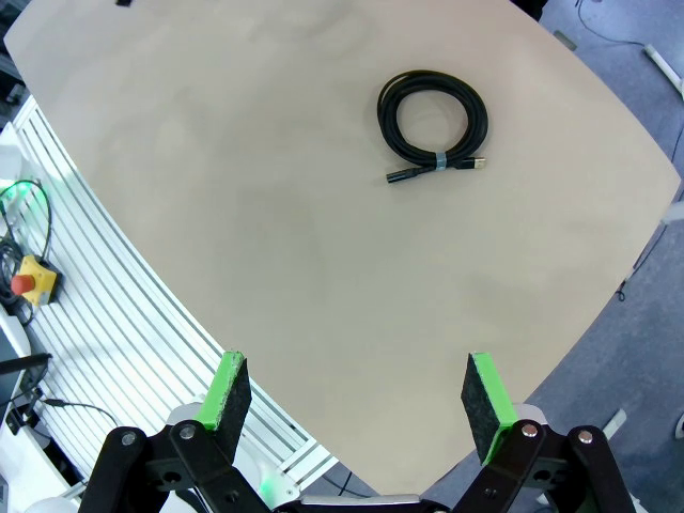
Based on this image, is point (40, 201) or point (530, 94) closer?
point (530, 94)

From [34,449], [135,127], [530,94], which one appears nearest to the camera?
[530,94]

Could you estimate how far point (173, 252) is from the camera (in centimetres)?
45.2

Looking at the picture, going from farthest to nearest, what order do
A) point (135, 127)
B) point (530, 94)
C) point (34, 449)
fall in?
point (34, 449), point (135, 127), point (530, 94)

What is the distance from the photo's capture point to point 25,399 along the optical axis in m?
0.62

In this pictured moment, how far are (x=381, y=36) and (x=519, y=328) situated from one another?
1.292 feet

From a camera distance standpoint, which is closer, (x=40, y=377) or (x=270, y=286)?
(x=270, y=286)

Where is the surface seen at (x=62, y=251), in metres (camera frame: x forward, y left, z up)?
(0.637, 0.561, 0.031)

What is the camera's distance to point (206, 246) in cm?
44.8

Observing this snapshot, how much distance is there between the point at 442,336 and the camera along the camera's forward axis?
421 mm

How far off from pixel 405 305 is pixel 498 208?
15.3cm

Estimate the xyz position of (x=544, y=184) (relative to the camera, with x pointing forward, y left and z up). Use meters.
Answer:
(0.411, -0.239, 0.098)

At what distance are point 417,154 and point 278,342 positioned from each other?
10.36 inches

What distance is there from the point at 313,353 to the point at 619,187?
43.5 centimetres

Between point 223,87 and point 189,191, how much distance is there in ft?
0.47

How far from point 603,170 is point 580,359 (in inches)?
43.81

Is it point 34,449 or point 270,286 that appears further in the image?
point 34,449

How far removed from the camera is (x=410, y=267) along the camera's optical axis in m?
0.42

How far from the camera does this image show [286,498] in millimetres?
576

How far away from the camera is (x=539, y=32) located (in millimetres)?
409

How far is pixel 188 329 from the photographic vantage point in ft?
1.98

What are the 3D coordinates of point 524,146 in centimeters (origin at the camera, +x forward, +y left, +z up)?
(41.3, -21.6, 14.3)

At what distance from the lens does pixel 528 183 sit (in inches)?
16.25
